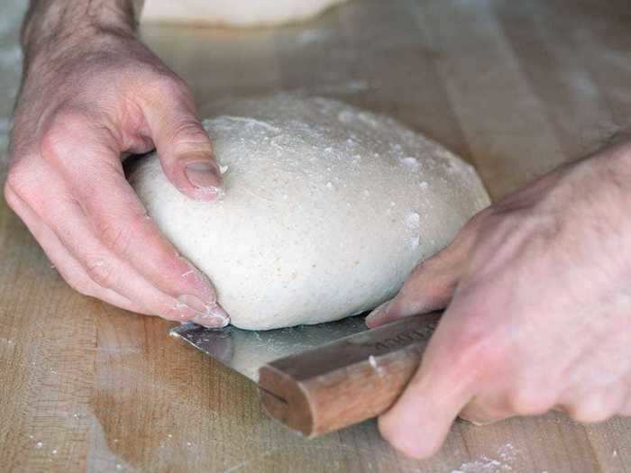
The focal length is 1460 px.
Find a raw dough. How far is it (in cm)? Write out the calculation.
Location: (312, 208)
Opposite edges: (158, 224), (485, 192)
Size in pixels = √((485 - 158)² + (224 - 192)²) = 329 px
Actual size ≈ 18.5 cm
Distance = focal length × actual size / size in pixels = 1460 × 18.5 / 329 = 82.1 cm
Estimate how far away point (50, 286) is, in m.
0.855
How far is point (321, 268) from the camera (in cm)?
80.3
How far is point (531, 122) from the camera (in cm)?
106.0
